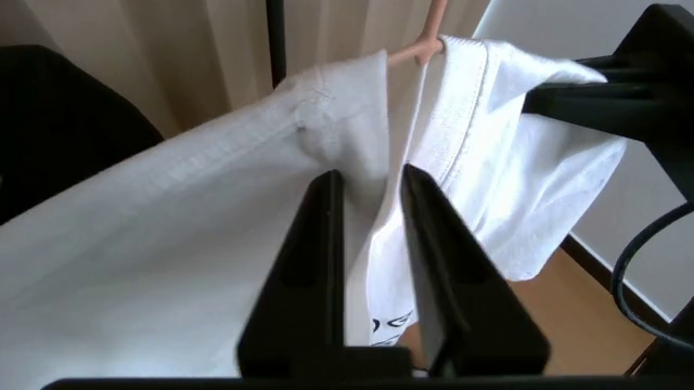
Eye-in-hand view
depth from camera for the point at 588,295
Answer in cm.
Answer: 139.7 cm
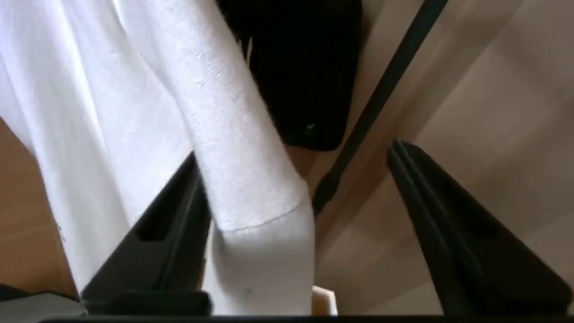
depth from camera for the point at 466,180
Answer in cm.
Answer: 53.3 cm
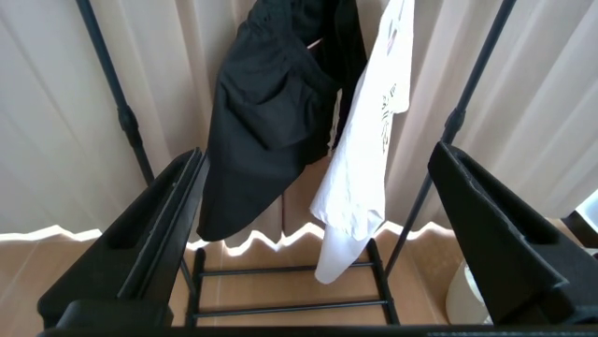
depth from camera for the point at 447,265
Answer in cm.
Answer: 129.3 cm
